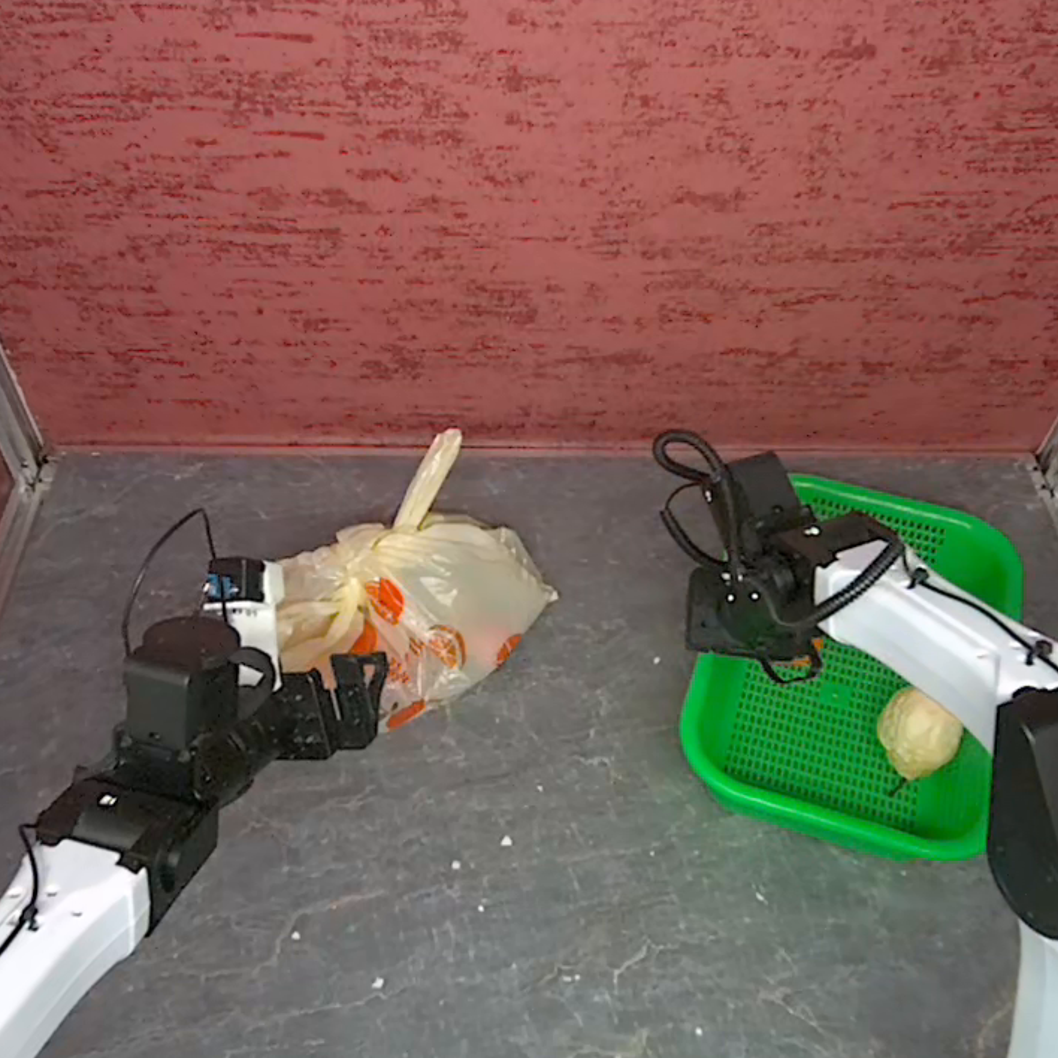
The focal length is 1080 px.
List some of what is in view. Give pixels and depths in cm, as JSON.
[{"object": "printed translucent plastic bag", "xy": [443, 601], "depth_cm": 97.9}]
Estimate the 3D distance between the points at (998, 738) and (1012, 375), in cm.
77.3
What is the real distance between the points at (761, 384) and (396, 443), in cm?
42.2
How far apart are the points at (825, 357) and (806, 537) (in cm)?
50.5
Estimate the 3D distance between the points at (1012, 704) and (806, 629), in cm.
36.0
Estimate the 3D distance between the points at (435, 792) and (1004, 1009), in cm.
49.5
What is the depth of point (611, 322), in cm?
112.6
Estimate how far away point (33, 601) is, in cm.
112.2
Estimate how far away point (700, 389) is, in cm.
120.4
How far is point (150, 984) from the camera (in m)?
0.86
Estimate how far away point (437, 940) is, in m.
0.89
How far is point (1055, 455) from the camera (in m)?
1.25
